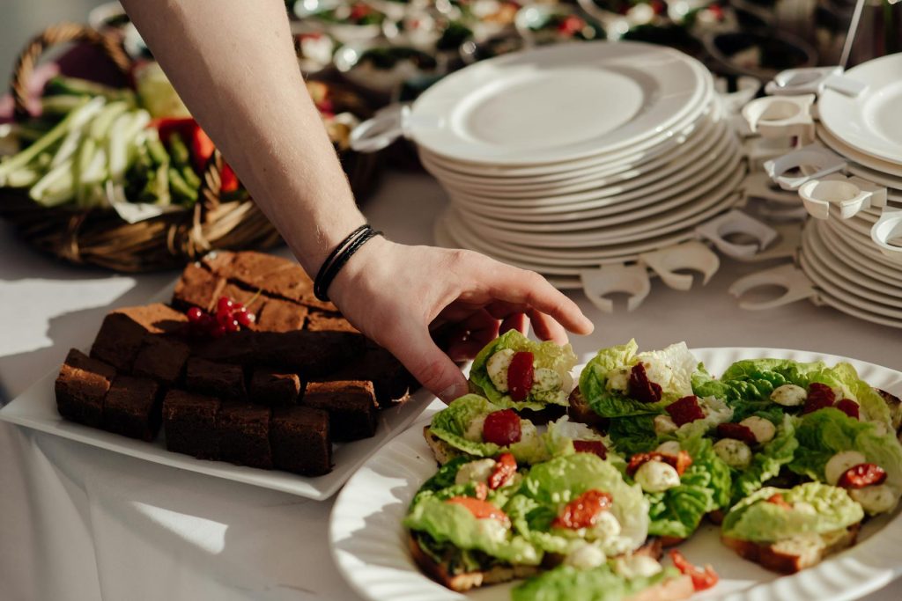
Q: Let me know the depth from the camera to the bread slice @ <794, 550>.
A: Around 86.2 centimeters
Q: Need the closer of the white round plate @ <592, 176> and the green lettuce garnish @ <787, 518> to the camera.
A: The green lettuce garnish
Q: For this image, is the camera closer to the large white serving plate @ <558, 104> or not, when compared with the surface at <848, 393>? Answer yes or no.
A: No
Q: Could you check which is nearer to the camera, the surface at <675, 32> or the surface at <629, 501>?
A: The surface at <629, 501>
